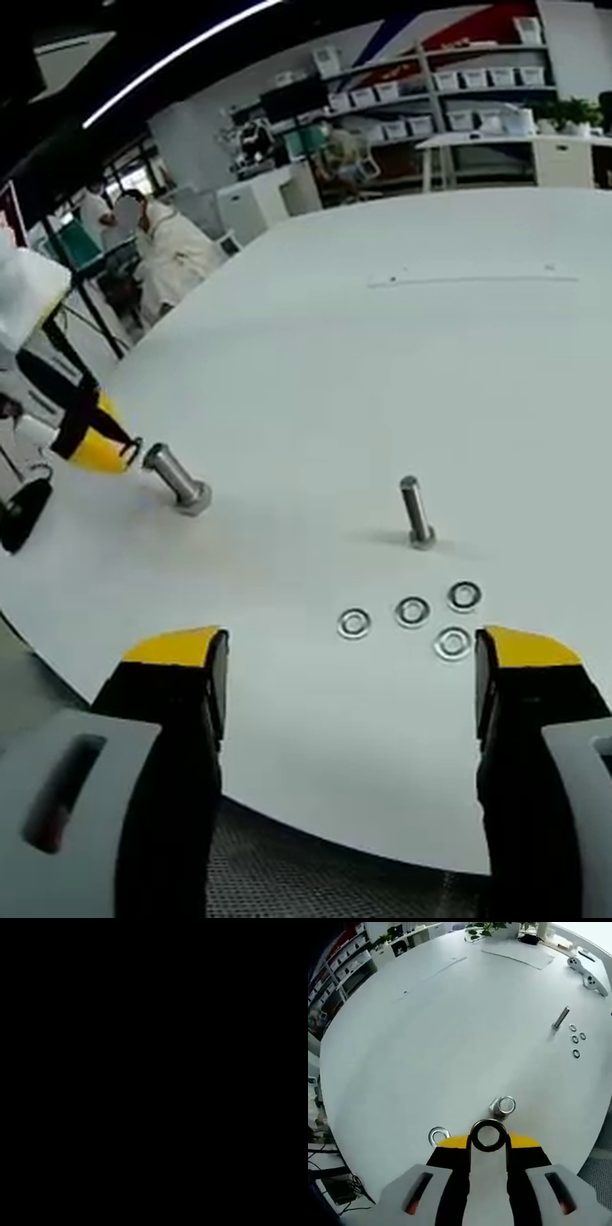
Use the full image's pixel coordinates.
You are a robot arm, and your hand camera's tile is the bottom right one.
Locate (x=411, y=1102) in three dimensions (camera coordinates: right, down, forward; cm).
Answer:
(-8.6, 4.7, 21.7)

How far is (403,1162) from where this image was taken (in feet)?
0.615

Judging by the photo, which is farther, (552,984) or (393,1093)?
(552,984)

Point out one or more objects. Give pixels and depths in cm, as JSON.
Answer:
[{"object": "washer", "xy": [488, 1136], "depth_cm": 17.7}, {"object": "threaded stud", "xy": [502, 1105], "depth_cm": 12.4}]

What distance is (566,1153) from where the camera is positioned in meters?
0.137

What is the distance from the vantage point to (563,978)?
0.846 feet

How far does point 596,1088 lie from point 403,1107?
364 mm

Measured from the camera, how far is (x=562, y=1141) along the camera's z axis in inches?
5.76

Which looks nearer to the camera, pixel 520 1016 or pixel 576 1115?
pixel 576 1115

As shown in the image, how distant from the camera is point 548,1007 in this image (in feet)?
0.739

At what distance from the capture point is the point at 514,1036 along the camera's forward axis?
0.217m

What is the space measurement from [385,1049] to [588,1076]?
426mm

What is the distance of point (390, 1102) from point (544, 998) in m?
0.402

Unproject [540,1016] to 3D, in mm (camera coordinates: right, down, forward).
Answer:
(161, -123, 222)

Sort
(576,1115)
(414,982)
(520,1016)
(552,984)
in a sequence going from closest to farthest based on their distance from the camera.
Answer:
1. (576,1115)
2. (520,1016)
3. (552,984)
4. (414,982)

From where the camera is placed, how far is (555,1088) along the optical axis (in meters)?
0.176

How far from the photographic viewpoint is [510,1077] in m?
0.197

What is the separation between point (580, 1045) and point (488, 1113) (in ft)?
0.765
